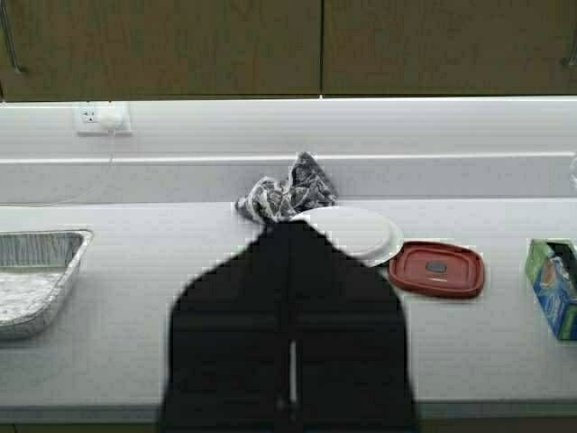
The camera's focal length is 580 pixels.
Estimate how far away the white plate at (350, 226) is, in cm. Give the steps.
Actual size ≈ 16.8 cm
Endpoints: (319, 208), (396, 253)
Size in the image = √((396 - 319)² + (253 - 208)²) = 89 px
Depth = focal length · actual size / size in the image = 580 · 16.8 / 89 = 109.5 cm
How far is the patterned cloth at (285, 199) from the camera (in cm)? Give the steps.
Actual size ≈ 16.9 cm
Endpoints: (253, 220), (325, 174)
Size in the image = √((325 - 253)² + (220 - 174)²) = 85 px
Depth = focal length · actual size / size in the image = 580 · 16.9 / 85 = 115.3 cm
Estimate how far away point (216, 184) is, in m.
1.180
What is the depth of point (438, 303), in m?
0.900
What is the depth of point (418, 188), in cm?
114.7
